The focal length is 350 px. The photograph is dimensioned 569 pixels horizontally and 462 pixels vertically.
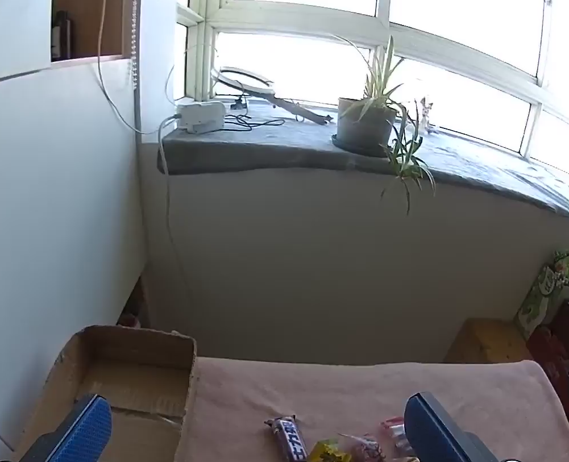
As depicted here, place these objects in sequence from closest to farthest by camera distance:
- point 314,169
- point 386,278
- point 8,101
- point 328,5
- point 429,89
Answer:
point 8,101, point 314,169, point 386,278, point 328,5, point 429,89

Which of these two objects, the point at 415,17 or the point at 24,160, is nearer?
the point at 24,160

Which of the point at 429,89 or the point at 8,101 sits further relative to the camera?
the point at 429,89

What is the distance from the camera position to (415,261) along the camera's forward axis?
86.5 cm

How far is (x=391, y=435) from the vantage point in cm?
36.6

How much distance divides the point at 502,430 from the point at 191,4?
5.147ft

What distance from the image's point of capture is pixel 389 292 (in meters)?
0.904

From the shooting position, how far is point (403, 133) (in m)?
0.659

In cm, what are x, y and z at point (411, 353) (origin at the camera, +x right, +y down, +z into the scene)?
(41.1, 37.3, 101.3)

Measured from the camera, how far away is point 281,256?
0.843m

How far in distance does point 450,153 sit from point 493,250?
1.062 feet

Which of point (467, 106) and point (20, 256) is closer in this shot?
point (20, 256)

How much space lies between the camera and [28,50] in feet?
0.973

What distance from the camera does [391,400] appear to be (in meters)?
0.416

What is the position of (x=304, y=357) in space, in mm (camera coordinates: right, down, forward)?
(64, 372, 991)

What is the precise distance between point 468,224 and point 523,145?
109.0 centimetres

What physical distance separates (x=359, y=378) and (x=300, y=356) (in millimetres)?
570

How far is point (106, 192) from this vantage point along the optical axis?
23.27 inches

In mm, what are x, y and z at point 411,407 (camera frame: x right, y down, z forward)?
(43, 56, 98)

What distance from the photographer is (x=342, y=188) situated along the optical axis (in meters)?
0.777

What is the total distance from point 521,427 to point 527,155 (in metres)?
1.581

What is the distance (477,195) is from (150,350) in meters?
0.804

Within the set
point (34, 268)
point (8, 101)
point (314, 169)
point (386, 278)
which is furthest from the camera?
point (386, 278)
